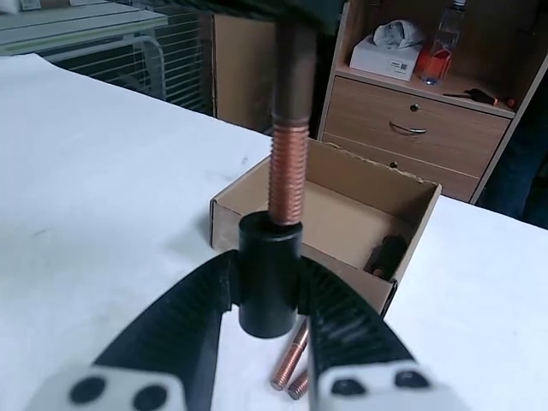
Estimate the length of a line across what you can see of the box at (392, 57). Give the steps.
True span ≈ 18.4 cm
Edges: (353, 48), (416, 63)
Apparent span = √((416 − 353)² + (63 − 48)²) = 65 px
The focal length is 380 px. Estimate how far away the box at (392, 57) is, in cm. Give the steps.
Depth = focal length × true span / apparent span = 380 × 18.4 / 65 = 107.6 cm
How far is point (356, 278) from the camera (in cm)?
26.6
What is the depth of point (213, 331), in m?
0.103
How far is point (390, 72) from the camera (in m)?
1.141
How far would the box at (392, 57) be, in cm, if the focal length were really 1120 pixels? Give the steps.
Depth = focal length × true span / apparent span = 1120 × 18.4 / 65 = 317.0 cm
